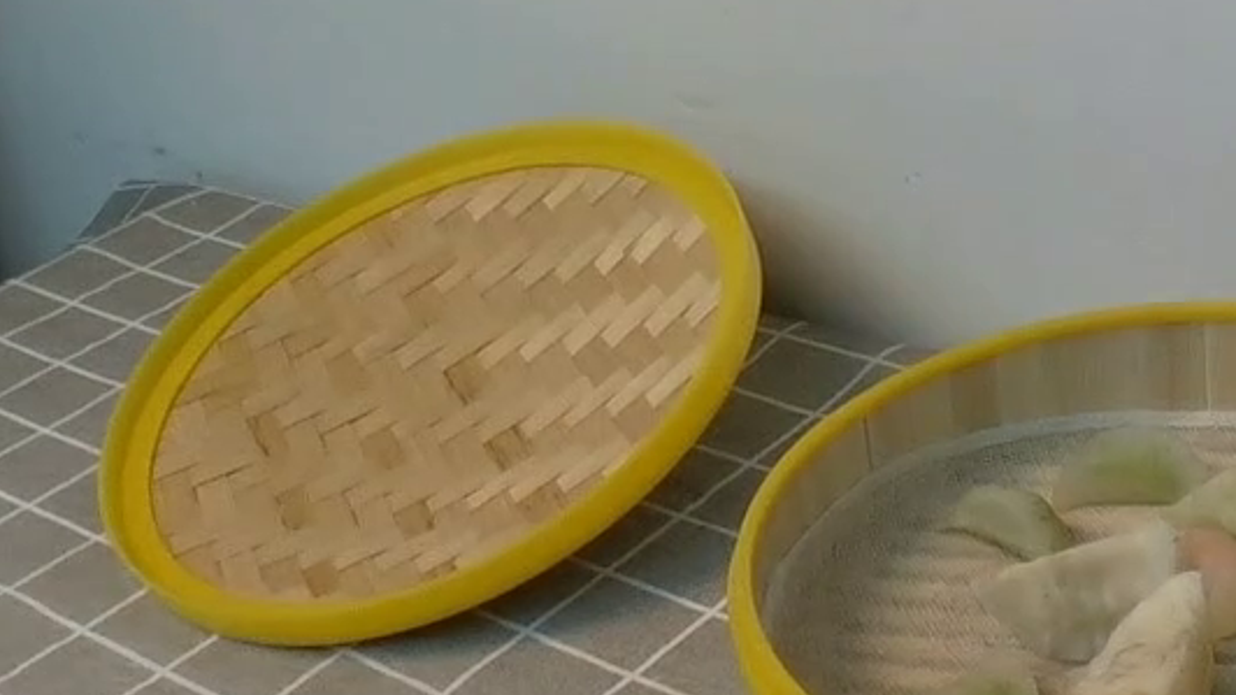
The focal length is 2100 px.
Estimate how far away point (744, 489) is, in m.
0.663
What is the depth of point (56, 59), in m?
1.051
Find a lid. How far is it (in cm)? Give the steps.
Position in the image: (426, 391)
Edge pixels: (118, 543), (747, 228)
Span in the image = √((747 − 118)² + (543 − 228)²) = 703 px
Real span ≈ 21.9 cm
Distance from the camera = focal length × real span ÷ span in the image = 2100 × 21.9 ÷ 703 = 65.4 cm
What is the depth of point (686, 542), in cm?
63.5
